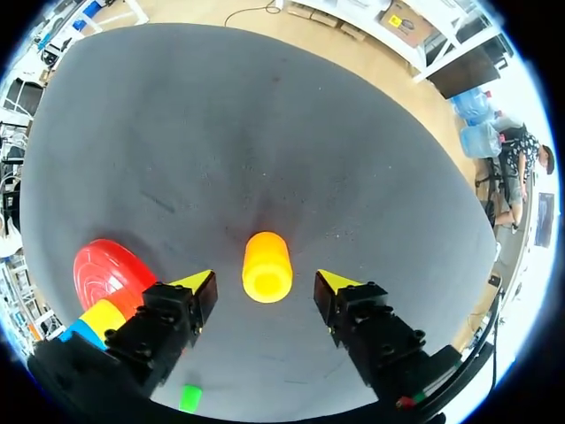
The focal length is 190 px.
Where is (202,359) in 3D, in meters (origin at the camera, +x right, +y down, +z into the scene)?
(-0.095, 0.185, 0.161)

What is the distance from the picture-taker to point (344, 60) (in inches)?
5.41

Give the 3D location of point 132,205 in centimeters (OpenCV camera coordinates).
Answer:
(-14.1, -0.5, 13.6)

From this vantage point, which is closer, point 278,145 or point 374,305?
point 374,305

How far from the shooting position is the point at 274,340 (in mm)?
165

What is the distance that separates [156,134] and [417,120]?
0.271m

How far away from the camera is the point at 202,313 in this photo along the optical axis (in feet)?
0.279

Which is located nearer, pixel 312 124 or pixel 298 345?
pixel 312 124

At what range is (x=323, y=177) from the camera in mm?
149

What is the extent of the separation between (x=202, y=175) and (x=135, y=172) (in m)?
0.073

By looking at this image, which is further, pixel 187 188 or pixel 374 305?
pixel 187 188

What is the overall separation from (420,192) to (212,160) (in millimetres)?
207

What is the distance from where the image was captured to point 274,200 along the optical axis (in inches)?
5.82

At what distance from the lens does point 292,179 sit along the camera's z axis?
0.483ft

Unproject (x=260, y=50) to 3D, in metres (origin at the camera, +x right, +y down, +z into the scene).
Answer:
(-0.018, -0.155, 0.130)

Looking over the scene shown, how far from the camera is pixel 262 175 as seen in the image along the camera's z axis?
145 millimetres

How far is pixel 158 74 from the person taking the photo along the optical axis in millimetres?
121

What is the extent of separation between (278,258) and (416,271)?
176 mm

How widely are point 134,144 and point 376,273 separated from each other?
270 millimetres

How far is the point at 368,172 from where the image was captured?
15.3 cm

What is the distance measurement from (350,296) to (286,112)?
0.459 ft
